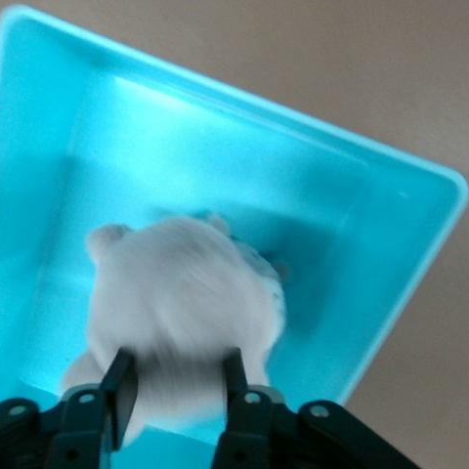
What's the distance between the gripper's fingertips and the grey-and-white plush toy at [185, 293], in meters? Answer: 0.042 meters.
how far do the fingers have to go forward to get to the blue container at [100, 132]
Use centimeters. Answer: 13.5 centimeters.
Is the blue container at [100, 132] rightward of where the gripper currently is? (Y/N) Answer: N.
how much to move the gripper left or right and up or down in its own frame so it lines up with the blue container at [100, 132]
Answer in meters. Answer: Left 0.068 meters, up 0.132 meters.
